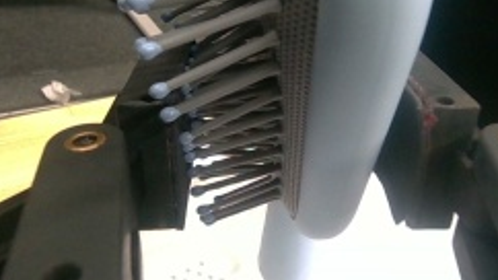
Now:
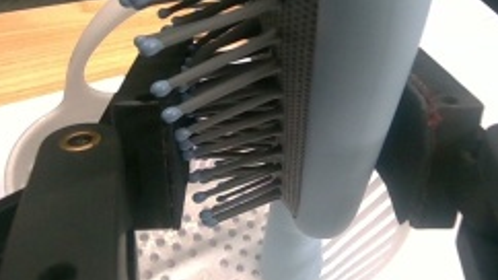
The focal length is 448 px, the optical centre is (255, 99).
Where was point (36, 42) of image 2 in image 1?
[31, 144]
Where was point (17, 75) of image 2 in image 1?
[17, 173]
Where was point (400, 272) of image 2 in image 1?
out of view
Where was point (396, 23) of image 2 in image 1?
on the gripper
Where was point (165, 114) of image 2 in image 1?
on the gripper
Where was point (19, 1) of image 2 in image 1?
out of view
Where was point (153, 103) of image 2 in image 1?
on the gripper
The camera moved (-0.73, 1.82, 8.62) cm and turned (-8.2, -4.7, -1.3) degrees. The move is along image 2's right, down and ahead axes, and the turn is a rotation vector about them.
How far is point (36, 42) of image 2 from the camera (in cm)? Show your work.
Match in image 1: (31, 144)
Lens distortion: small
Corrected for the turn = (31, 144) rotated by (8.2, 4.7, 1.3) degrees = (76, 75)
Disparity in x = 76 - 36 = 40 px
Pixels from centre = 76 - 255 = -179 px
Depth = (focal length · move right - pixels from centre · move ahead) / disparity = (448 · (-0.73) - (-179) · 8.62) / 40 = (-327.04 - (-1542.98)) / 40 = 1215.94 / 40 = 30.4 cm
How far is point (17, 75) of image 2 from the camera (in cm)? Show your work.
Match in image 1: (17, 173)
Lens distortion: small
Corrected for the turn = (17, 173) rotated by (8.2, 4.7, 1.3) degrees = (64, 102)
Disparity in x = 64 - 17 = 47 px
Pixels from centre = 64 - 255 = -191 px
Depth = (focal length · move right - pixels from centre · move ahead) / disparity = (448 · (-0.73) - (-191) · 8.62) / 47 = (-327.04 - (-1646.42)) / 47 = 1319.38 / 47 = 28.1 cm
